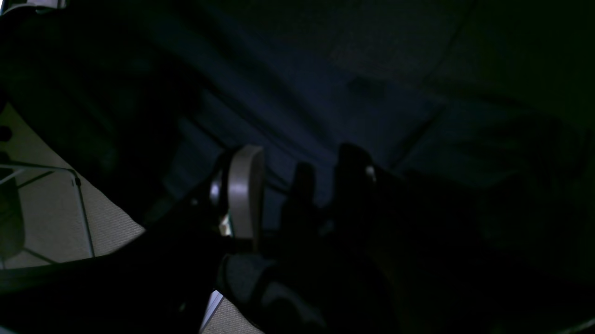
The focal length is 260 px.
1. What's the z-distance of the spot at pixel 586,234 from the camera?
Around 25 centimetres
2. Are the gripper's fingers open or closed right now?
Open, with a gap between them
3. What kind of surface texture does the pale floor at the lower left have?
Speckled, with thin dark seam lines
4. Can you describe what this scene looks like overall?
Most of the view is filled with very dark, wrinkled cloth with bluish highlights. Two black gripper fingers reach in near the middle. At the lower left, a pale speckled floor shows along with a thin, light-coloured curved bar or cable.
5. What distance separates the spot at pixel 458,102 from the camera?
Around 27 centimetres
